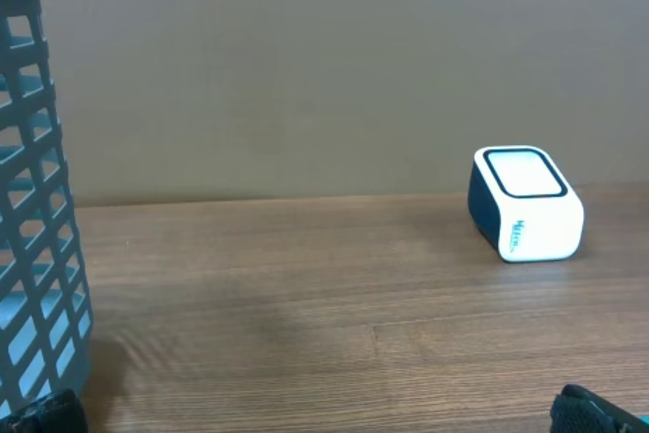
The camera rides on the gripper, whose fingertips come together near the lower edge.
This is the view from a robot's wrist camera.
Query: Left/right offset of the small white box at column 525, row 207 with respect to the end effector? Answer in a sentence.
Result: Taken left-right from the claw, the small white box at column 525, row 207 is located 202 millimeters to the right.
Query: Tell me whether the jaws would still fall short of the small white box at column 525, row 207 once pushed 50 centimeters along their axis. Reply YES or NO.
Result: NO
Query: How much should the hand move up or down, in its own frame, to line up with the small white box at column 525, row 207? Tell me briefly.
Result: Move the gripper 85 millimeters down.
